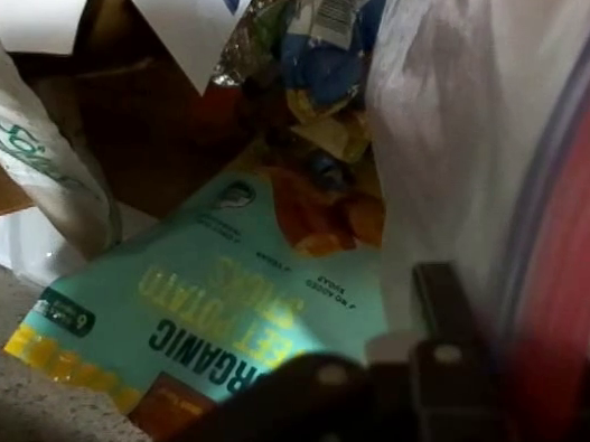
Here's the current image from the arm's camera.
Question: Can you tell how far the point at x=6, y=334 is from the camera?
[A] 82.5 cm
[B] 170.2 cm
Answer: A

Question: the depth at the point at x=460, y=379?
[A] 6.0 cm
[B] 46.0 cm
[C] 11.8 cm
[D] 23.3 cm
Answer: C

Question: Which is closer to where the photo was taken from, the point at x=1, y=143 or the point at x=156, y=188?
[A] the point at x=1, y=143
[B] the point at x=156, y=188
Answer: A

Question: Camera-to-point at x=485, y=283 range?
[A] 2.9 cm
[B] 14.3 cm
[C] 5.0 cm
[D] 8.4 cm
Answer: B

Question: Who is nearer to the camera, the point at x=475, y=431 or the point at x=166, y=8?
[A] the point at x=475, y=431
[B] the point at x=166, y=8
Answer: A

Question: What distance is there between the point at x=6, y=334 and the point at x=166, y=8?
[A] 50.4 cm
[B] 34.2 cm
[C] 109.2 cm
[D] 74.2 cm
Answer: A

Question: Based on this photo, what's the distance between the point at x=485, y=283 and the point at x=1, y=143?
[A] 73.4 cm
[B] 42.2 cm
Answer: B

